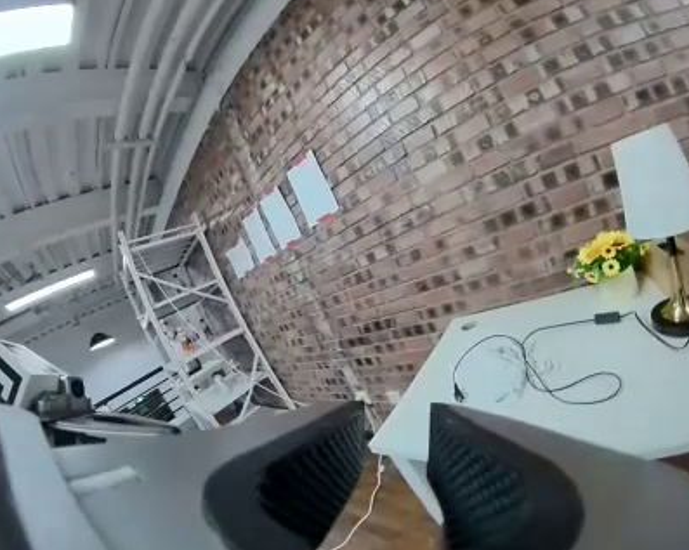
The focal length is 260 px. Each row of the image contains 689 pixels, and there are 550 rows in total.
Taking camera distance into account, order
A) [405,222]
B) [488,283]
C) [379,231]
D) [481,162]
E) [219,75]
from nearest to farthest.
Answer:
1. [481,162]
2. [488,283]
3. [405,222]
4. [379,231]
5. [219,75]

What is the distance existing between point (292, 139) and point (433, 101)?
68.0 cm

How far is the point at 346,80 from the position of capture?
0.885 metres

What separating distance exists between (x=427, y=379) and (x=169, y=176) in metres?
2.738

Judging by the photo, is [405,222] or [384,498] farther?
[384,498]

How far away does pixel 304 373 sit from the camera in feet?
5.904

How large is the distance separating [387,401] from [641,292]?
127.1 centimetres

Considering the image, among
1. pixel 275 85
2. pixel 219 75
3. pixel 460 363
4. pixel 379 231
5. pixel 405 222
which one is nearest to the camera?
pixel 460 363

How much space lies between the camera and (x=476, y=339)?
698 mm

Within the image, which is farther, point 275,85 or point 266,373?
point 266,373

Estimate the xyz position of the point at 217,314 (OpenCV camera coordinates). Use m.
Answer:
(-1.213, 0.374, 2.455)

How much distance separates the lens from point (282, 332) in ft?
5.833

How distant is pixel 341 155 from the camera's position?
1.012m

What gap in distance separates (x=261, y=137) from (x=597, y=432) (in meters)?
1.621

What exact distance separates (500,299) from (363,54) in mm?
1029

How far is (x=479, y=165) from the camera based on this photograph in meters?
0.700

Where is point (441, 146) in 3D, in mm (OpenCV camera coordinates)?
(301, -421, 755)

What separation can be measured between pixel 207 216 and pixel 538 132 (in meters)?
2.095

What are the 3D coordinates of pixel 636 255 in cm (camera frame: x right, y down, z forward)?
(67.4, -4.6, 38.2)

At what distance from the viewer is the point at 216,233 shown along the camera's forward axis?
191.5 centimetres

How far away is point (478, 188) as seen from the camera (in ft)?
2.380

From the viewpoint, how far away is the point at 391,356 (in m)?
1.213

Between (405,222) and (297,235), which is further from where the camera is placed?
(297,235)
